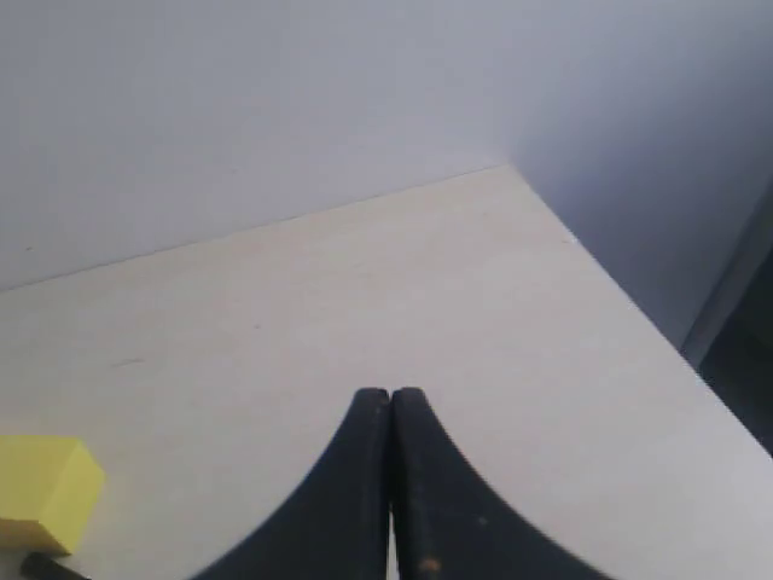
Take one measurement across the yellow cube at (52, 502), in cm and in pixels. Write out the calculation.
Real size ≈ 8.0 cm
Edge pixels: (52, 436), (52, 552)
Apparent size = 552 − 436 = 116 px
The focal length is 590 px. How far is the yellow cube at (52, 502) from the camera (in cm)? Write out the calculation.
Depth = focal length × real size / apparent size = 590 × 8.0 / 116 = 40.7 cm
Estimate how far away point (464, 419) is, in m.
0.51
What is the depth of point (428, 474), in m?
0.08
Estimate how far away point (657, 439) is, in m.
0.49
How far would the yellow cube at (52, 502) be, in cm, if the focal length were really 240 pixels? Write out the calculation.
Depth = focal length × real size / apparent size = 240 × 8.0 / 116 = 16.6 cm
